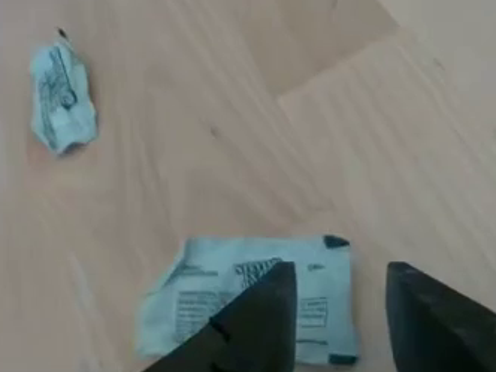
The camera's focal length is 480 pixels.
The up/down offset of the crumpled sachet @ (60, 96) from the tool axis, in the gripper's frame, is 3cm up.
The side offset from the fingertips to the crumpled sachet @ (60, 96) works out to 10cm left.
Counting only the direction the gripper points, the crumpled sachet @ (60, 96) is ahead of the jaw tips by 10cm.
